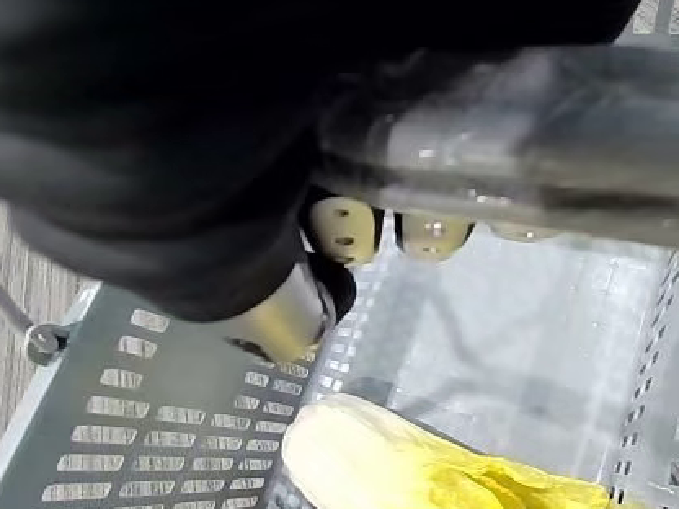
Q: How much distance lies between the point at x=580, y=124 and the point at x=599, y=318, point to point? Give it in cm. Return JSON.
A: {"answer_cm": 31.2}
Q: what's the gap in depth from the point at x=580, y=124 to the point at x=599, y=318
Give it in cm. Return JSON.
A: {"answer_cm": 27.0}
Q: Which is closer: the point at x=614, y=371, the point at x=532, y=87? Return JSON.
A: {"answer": "point at x=532, y=87"}
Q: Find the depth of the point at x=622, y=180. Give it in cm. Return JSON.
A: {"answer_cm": 5.2}
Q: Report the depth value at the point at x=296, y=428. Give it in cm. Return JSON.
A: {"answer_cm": 32.4}
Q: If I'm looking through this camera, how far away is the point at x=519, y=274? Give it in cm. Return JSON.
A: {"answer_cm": 35.0}
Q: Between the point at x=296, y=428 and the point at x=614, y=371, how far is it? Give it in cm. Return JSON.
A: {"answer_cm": 20.8}
